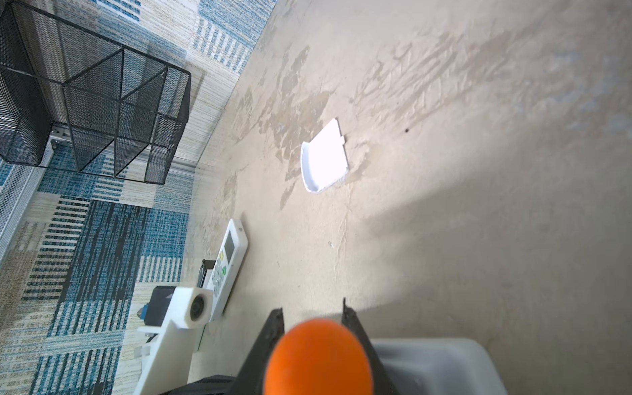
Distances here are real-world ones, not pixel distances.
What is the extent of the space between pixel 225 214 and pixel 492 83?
38.3 centimetres

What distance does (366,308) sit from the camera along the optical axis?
13.5cm

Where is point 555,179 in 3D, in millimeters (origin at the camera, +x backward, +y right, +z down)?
(-83, 85, -6)

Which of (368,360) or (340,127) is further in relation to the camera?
(340,127)

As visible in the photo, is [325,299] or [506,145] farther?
[325,299]

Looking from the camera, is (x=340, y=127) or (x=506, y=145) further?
(x=340, y=127)

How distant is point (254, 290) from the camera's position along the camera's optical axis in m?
0.254

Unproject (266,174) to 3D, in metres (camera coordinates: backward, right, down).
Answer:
(-0.282, -0.063, -0.027)

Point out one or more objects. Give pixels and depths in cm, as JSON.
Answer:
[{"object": "loose white battery cover", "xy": [324, 159], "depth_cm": 18.7}]

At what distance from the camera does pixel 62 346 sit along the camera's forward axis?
1.707ft

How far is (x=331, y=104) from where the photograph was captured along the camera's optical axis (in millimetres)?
198

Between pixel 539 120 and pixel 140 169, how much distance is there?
92.5cm

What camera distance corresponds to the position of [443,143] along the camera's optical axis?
116mm

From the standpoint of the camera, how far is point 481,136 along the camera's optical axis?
0.103 m

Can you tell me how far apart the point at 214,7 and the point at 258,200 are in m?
0.365

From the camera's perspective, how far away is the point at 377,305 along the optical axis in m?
0.130

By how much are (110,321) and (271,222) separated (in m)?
0.648

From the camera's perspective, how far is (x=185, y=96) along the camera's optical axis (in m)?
0.476
